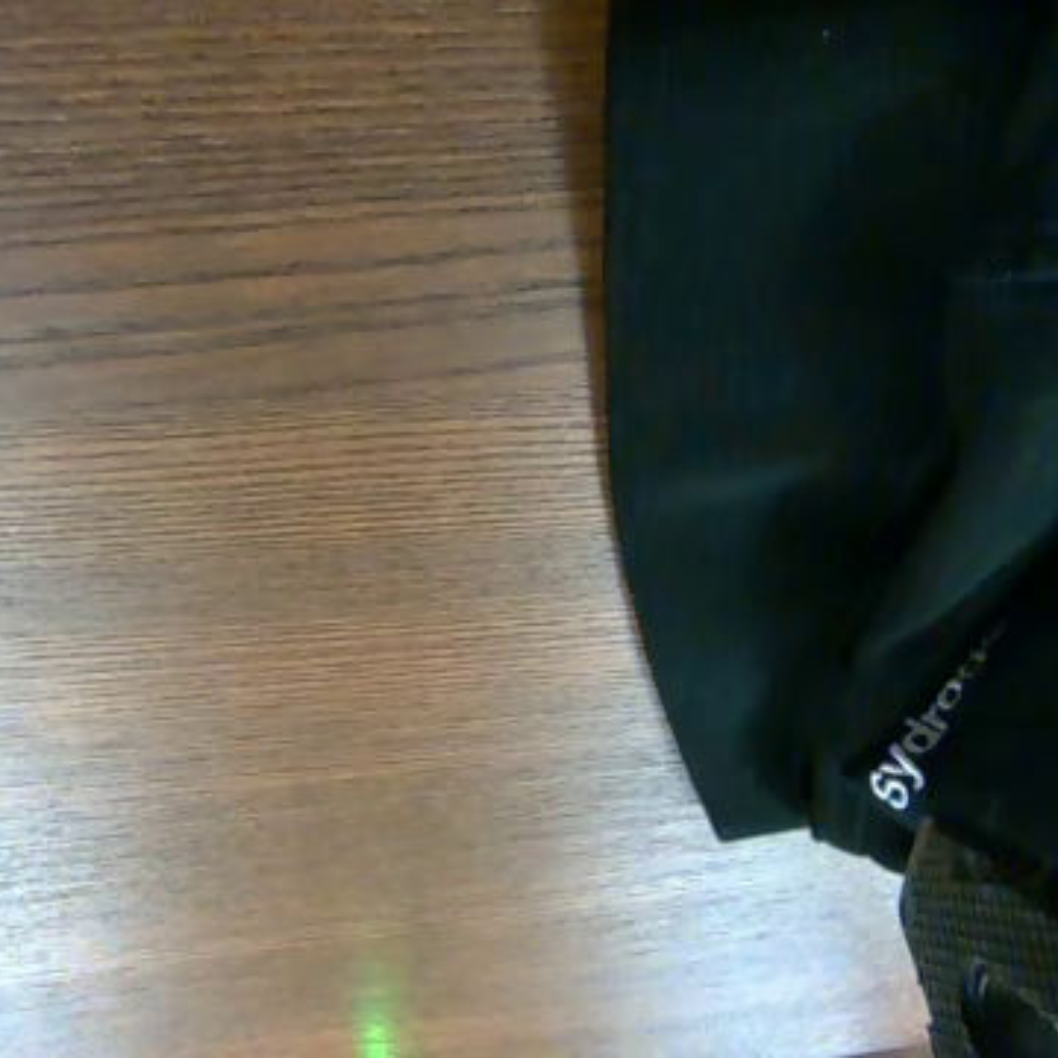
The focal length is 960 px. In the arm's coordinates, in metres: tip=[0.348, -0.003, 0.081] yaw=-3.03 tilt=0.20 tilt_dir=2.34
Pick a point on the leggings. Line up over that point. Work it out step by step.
Leggings: at (977, 354)
Where the gripper would land: (382, 422)
Offset right in the image ≈ 0.085 m
Offset up in the image ≈ 0.025 m
Image right, in the arm's axes = (cos(yaw), sin(yaw)) = (cos(-3.03), sin(-3.03)) = (-0.994, -0.111)
Image up, in the arm's axes = (-sin(yaw), cos(yaw)) = (0.111, -0.994)
Move = offset right × image right + offset up × image up = 0.085 × (-0.994, -0.111) + 0.025 × (0.111, -0.994) = (-0.082, -0.034) m
Target = tip + move = (0.348, -0.003) + (-0.082, -0.034) = (0.266, -0.037) m
Length of the move = √((-0.082)² + (-0.034)²) = 0.089 m
Lined up already (within 0.02 m)? 0.089 ≥ 0.02, so no
